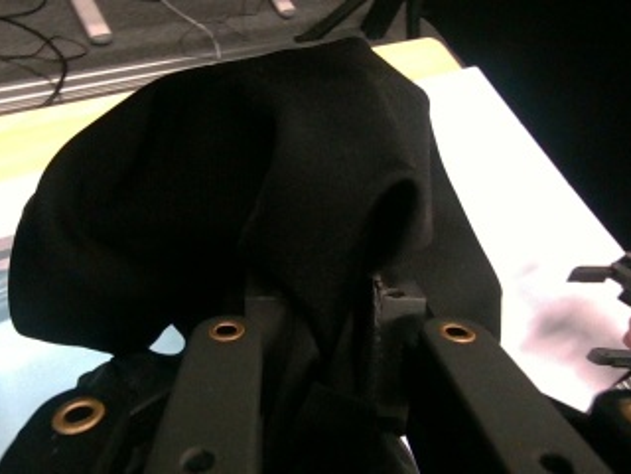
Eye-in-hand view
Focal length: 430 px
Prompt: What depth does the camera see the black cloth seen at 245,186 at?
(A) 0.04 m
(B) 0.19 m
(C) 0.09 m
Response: C

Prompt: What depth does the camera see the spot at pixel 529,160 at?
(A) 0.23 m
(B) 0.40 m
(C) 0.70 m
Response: C

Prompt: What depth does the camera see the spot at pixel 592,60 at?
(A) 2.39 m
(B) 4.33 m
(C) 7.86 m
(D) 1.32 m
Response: D

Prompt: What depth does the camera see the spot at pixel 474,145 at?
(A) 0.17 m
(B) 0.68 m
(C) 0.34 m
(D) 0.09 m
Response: B

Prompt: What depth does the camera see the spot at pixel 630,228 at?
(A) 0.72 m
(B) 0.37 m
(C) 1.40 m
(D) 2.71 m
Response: C

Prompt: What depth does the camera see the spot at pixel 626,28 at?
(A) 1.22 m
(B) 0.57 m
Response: A

